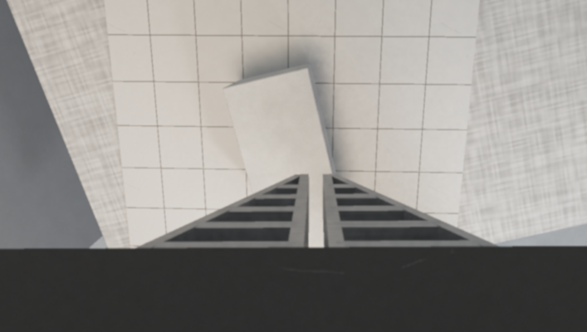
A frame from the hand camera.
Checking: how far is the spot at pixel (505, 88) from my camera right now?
46.8cm

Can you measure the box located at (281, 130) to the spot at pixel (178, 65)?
15.1cm

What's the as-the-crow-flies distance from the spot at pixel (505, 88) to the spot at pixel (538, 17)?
7.4cm

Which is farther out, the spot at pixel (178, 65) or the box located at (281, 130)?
The spot at pixel (178, 65)

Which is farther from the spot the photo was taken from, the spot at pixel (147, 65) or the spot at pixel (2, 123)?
The spot at pixel (2, 123)

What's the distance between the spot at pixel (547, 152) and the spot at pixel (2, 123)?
83.9cm

